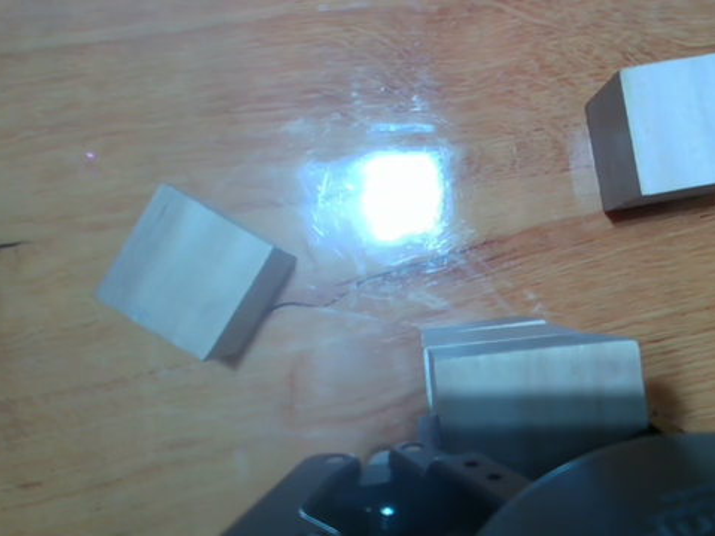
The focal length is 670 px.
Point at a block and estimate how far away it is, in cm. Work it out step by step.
Position in the image: (674, 139)
Endpoints: (660, 63), (684, 195)
Size in pixels = √((684 - 660)² + (195 - 63)²) = 134 px
Physical size ≈ 6.2 cm
Distance = focal length × physical size / size in pixels = 670 × 6.2 / 134 = 31.0 cm
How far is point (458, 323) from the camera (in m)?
0.365
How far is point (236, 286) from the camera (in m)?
0.305
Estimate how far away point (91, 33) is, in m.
0.365
